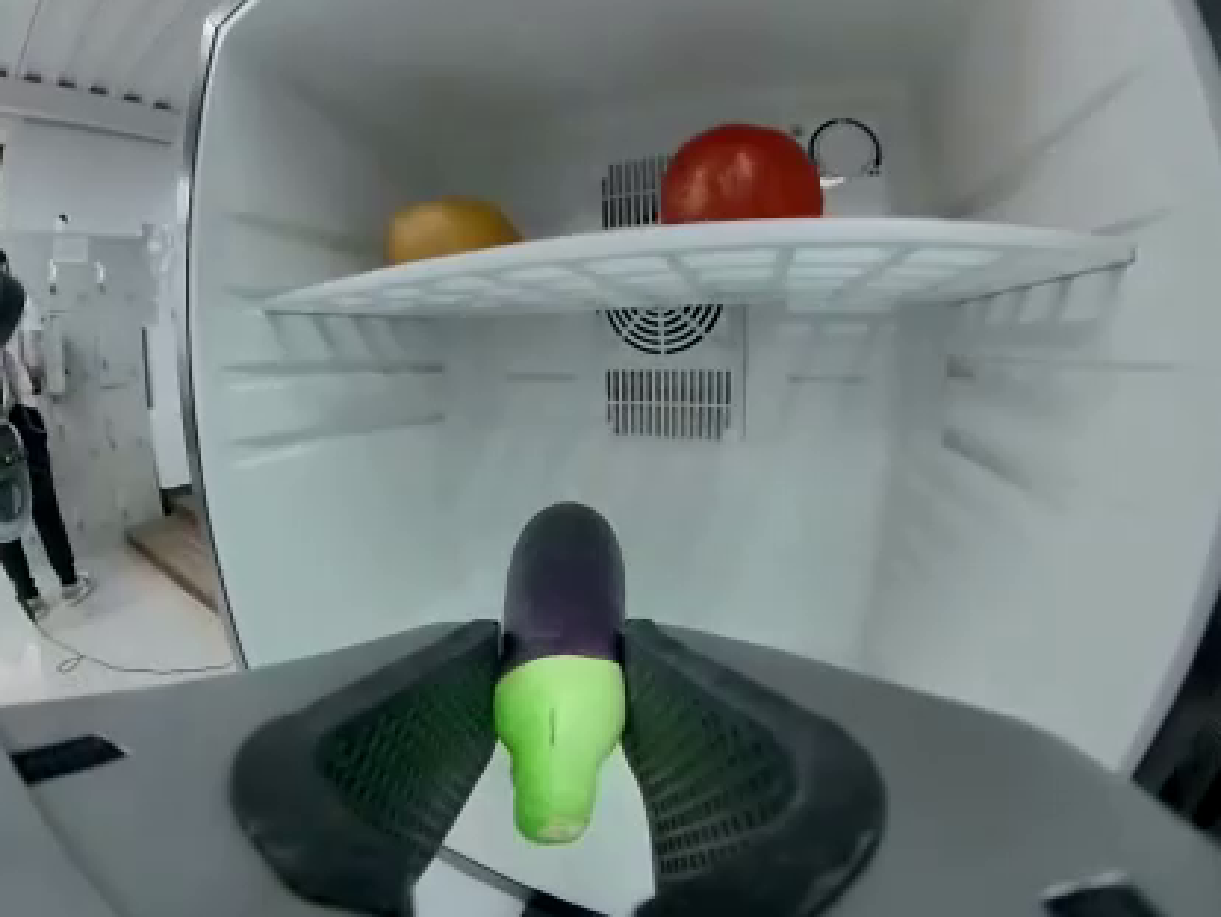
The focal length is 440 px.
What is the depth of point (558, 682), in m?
0.096
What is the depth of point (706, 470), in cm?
29.8
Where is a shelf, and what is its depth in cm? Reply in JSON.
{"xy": [915, 263], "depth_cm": 12.2}
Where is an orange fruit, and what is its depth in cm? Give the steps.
Pixel: (455, 234)
Endpoints: (388, 237), (504, 214)
Span in the image = √((504 − 388)² + (237 − 214)²) = 118 px
Real span ≈ 6.8 cm
Depth = focal length × real span ÷ span in the image = 440 × 6.8 ÷ 118 = 25.4 cm
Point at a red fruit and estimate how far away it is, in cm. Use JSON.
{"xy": [738, 172], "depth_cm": 16.8}
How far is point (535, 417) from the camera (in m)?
0.348
